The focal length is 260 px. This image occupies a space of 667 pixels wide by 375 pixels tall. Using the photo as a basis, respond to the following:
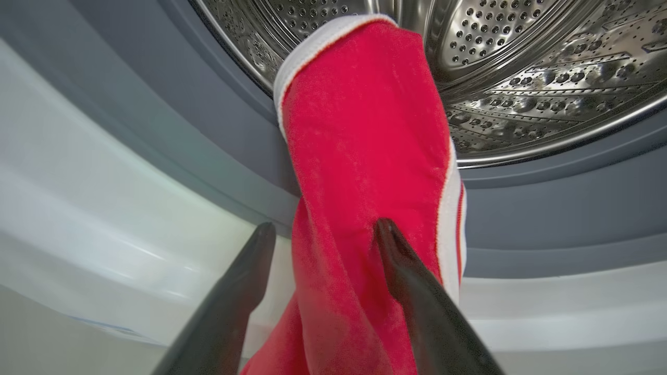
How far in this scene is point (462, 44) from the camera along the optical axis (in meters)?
0.327
